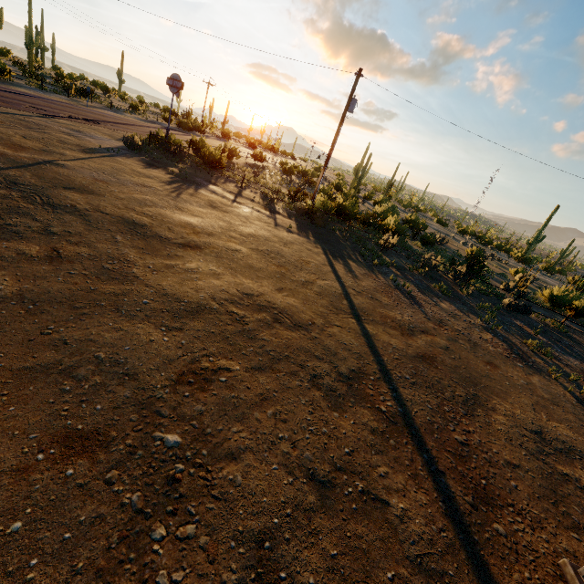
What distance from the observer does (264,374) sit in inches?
198

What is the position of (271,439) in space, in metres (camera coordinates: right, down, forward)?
(-0.28, 2.00, 3.97)

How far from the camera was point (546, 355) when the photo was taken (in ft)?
36.8

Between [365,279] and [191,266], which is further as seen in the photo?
[365,279]

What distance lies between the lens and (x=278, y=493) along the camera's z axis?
338 centimetres

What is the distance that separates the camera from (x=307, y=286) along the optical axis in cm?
904

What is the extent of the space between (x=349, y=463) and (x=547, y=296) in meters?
25.0

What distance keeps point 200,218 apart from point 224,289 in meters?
5.01

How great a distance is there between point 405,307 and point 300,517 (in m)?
8.55

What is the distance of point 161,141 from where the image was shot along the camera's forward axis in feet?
68.7

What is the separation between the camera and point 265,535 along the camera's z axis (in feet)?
9.79

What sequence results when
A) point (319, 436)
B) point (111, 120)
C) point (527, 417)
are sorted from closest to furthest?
point (319, 436) → point (527, 417) → point (111, 120)

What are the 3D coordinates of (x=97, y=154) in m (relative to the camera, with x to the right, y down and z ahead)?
(-8.91, -6.28, 13.36)

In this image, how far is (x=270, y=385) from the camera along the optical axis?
4.84m

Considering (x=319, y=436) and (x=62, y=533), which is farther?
(x=319, y=436)

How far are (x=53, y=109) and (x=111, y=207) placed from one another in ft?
56.6

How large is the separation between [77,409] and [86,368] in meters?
0.65

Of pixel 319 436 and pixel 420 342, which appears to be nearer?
pixel 319 436

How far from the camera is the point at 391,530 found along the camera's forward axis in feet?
11.5

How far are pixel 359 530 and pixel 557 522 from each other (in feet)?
11.6

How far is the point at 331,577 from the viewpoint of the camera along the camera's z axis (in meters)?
2.88

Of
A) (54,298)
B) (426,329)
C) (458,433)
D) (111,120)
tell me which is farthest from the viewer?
(111,120)

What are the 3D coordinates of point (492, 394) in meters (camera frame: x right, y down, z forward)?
(5.01, 2.57, 7.31)
